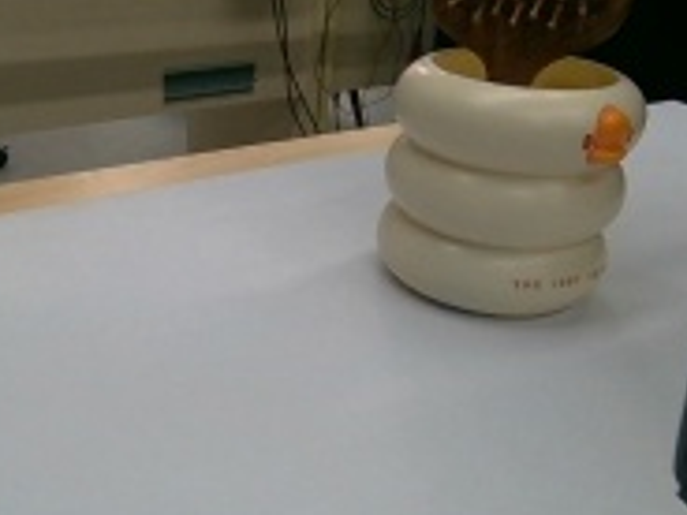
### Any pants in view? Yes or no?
No

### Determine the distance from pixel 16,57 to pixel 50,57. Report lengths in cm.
As the crow flies, pixel 16,57 to pixel 50,57 is 6.3 centimetres.

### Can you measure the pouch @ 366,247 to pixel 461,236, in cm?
The camera can't see the pouch from here.

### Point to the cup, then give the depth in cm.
509,192, 34.0 centimetres

